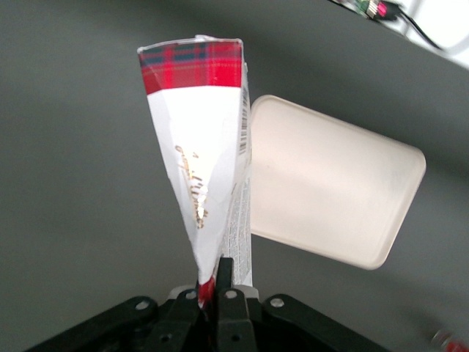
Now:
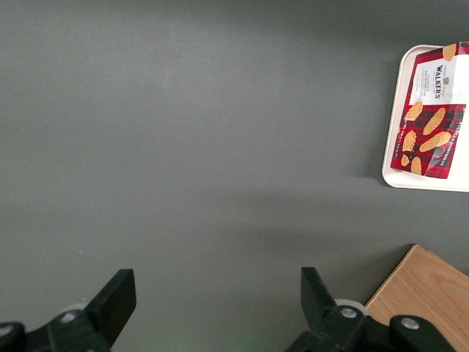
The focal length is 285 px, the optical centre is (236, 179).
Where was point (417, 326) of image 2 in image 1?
on the gripper
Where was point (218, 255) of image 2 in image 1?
[32, 254]
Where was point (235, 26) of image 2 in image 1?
[95, 25]
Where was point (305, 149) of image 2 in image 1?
[145, 166]
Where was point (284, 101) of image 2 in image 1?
[132, 113]
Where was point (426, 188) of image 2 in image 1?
[259, 234]
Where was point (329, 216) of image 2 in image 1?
[159, 240]
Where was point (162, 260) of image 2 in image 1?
out of view
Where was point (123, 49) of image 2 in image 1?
out of view
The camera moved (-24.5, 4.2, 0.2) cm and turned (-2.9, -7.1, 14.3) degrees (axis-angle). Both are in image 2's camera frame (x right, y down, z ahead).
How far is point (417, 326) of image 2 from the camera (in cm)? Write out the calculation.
In image 1: it moves with the camera, so can't triangulate
Estimated depth: about 9.2 cm
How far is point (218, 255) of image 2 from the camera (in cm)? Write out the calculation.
In image 1: (32, 254)
Lens distortion: small
Corrected for the turn = (32, 254) rotated by (2.9, 7.1, -14.3) degrees = (104, 274)
Parallax in x = 104 - 218 = -114 px
Pixels from centre = 104 - 236 = -132 px
Depth = (focal length * move right - pixels from centre * move ahead) / parallax = (285 * (-24.5) - (-132) * 0.2) / (-114) = (-6982.5 - (-26.4)) / (-114) = -6956.1 / (-114) = 61.0 cm
